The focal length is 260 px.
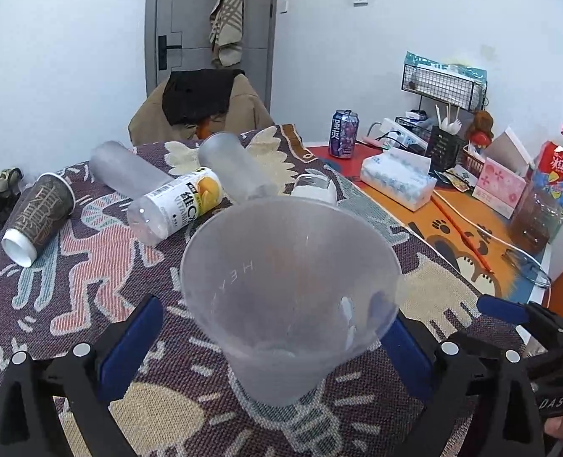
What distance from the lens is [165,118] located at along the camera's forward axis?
0.904 m

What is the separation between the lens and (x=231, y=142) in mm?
417

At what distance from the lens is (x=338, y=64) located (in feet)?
3.645

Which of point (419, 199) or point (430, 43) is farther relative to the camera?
point (430, 43)

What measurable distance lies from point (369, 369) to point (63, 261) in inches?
15.34

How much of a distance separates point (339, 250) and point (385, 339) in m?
0.052

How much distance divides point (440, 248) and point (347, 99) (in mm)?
1037

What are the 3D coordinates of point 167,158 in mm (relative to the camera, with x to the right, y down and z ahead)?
(-233, -144, 481)

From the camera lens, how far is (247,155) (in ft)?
1.337

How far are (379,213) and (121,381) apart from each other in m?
0.417

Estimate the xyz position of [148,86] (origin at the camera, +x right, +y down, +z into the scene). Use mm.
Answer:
(-836, -907, 1309)

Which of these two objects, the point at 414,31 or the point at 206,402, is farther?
the point at 414,31

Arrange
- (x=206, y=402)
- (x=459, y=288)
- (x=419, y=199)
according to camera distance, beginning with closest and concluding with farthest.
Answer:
1. (x=206, y=402)
2. (x=459, y=288)
3. (x=419, y=199)

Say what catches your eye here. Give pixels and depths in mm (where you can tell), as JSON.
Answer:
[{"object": "frosted clear plastic cup", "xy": [286, 290]}, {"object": "can", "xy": [343, 135], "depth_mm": 567}, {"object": "wire rack", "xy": [442, 84]}, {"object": "brown paper cup", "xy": [38, 219]}, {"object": "vitamin bottle", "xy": [181, 206], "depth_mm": 304}]

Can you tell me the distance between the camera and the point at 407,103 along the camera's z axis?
0.863m

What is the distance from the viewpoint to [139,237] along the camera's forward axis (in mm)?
300

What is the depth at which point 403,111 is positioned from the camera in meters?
0.896

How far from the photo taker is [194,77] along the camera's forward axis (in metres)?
0.866
